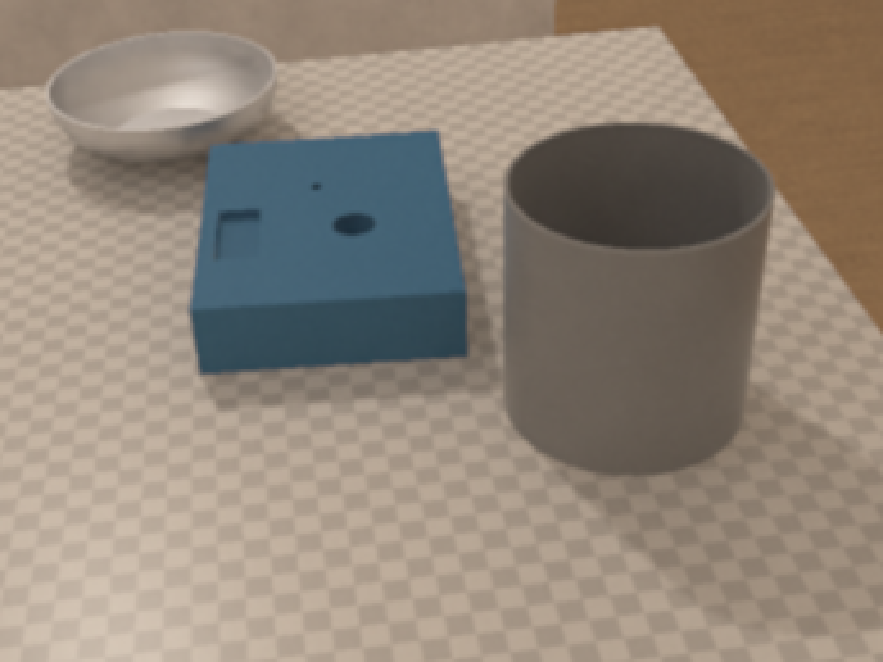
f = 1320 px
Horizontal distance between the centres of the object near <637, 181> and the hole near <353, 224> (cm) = 12.2 cm
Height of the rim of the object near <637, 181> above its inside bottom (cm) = 8.3 cm
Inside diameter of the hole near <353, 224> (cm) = 1.7 cm
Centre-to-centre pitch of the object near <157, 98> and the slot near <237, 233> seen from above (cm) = 14.9 cm
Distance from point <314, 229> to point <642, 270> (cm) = 16.4 cm
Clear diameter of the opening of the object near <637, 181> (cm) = 8.1 cm
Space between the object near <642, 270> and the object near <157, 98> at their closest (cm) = 16.7 cm
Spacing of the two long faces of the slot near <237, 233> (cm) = 1.7 cm
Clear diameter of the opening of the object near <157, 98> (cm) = 10.6 cm
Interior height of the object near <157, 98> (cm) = 2.9 cm
